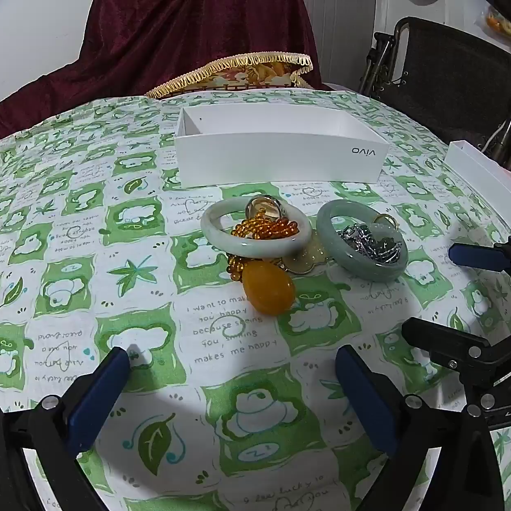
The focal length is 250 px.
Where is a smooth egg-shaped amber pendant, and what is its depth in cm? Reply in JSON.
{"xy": [269, 289], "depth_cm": 12.3}
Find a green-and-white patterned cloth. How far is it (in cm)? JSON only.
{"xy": [76, 250], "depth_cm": 15.1}
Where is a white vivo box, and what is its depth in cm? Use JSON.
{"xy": [226, 142], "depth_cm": 16.6}
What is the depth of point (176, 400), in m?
0.10
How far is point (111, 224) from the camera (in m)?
0.17
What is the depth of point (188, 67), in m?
0.36
